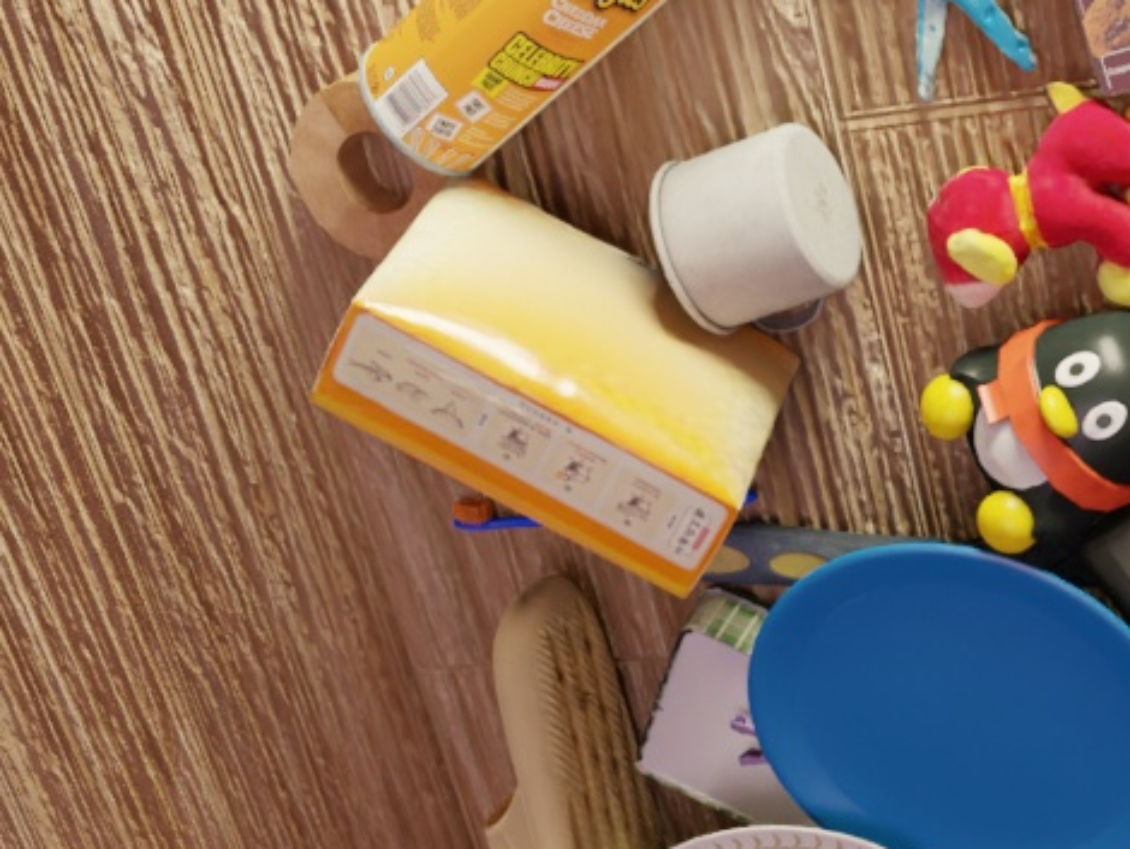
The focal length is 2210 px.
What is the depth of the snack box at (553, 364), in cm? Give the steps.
Endpoints: (368, 274), (754, 478)
Physical size: about 20.6 cm
Size in the image = sqrt((754 - 368)^2 + (478 - 274)^2) = 437 px
Depth = focal length * physical size / size in the image = 2210 * 20.6 / 437 = 104.2 cm
